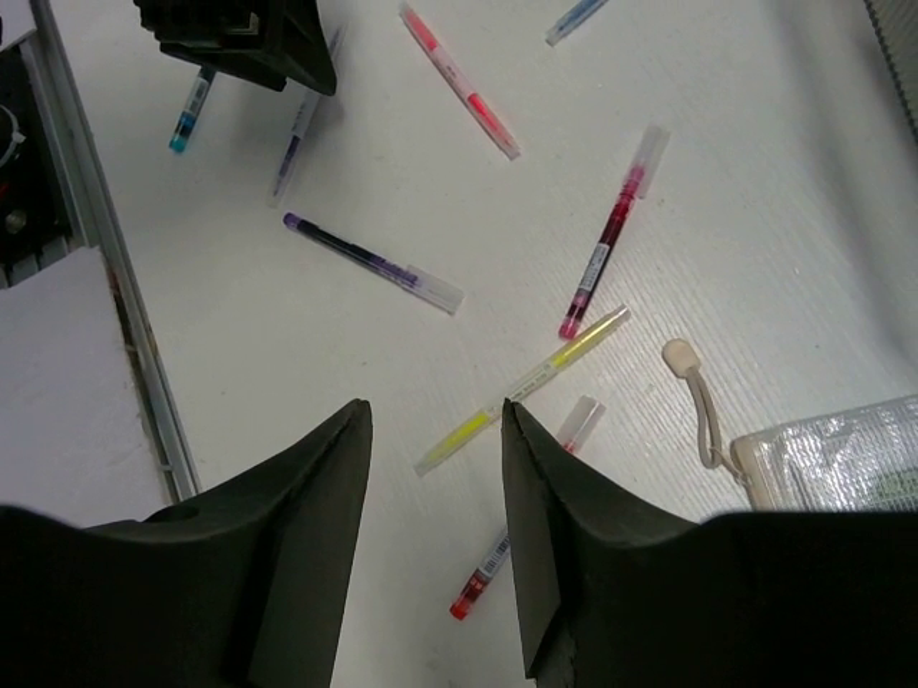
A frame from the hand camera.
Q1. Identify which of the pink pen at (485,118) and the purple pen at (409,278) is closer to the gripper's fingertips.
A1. purple pen

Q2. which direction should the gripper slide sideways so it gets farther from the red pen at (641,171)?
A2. left

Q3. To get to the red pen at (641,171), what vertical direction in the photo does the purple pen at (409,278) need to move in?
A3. up

